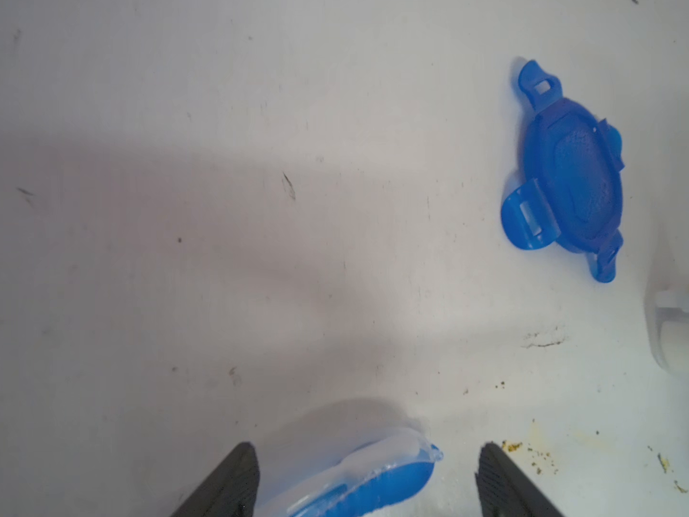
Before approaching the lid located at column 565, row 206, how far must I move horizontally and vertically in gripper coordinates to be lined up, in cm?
right: 12.0 and up: 3.6
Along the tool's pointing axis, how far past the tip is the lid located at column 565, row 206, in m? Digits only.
0.116
